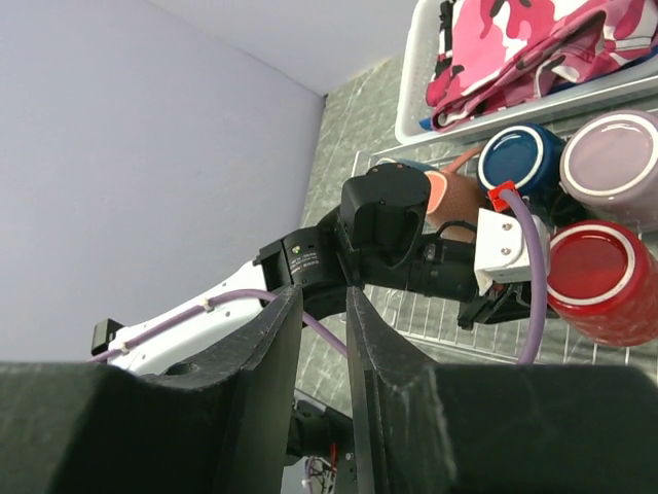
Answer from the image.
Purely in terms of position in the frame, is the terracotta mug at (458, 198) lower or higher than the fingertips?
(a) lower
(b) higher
(b)
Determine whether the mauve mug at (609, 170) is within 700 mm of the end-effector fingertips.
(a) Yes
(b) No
(a)
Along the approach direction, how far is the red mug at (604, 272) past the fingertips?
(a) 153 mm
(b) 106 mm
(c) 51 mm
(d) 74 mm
(b)
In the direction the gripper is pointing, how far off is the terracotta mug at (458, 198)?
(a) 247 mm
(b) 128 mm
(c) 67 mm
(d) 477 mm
(a)
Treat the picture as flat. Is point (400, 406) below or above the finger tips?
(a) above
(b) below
(b)
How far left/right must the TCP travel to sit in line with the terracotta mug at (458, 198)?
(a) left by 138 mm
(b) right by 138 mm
(b)
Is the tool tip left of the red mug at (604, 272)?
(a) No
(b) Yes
(b)
